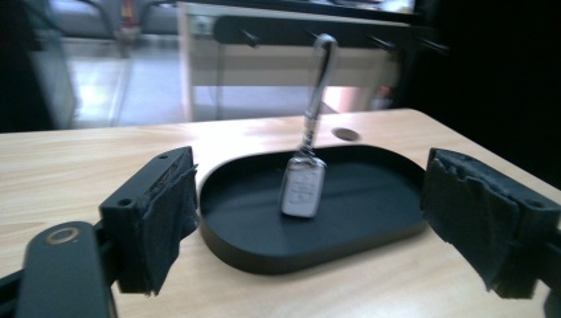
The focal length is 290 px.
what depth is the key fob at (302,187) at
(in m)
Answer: 0.30 m
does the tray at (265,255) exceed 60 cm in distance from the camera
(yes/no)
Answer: No
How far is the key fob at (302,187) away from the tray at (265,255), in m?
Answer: 0.09 m
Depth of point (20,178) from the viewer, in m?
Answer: 0.32 m
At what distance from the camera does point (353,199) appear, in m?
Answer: 0.36 m
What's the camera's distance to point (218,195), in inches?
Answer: 13 in
